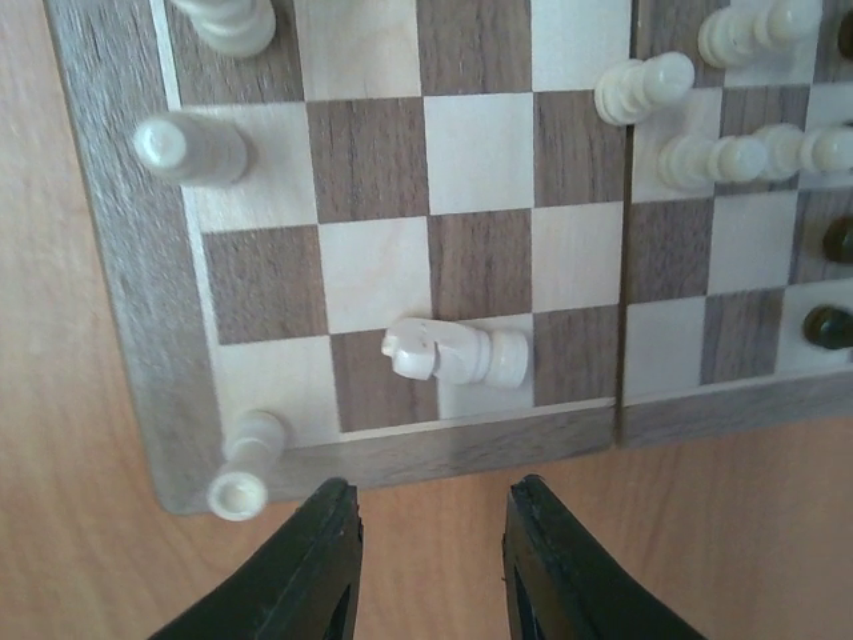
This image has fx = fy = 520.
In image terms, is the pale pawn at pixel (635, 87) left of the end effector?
No.
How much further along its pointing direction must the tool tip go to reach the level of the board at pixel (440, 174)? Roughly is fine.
72mm.
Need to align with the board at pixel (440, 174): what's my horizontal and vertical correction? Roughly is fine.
Right 1mm / up 46mm.
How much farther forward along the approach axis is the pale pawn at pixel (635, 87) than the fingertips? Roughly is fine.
71mm.
